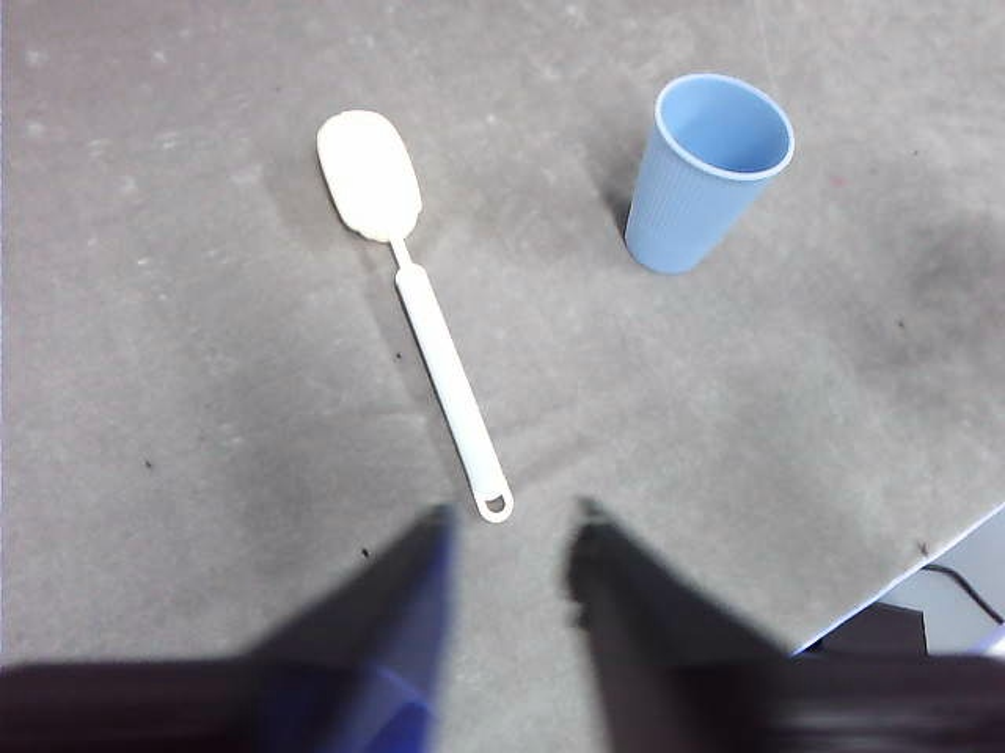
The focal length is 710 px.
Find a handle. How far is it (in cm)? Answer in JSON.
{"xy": [473, 440], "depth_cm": 39.5}
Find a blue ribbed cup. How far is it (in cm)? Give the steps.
Position in the image: (719, 140)
Endpoints: (652, 133), (741, 212)
Size in pixels = sqrt((741 - 652)**2 + (212 - 133)**2) = 119 px
Physical size ~ 6.9 cm
Distance = focal length * physical size / size in pixels = 710 * 6.9 / 119 = 41.2 cm
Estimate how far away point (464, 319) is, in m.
0.451
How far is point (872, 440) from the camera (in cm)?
45.1
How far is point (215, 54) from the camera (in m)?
0.539
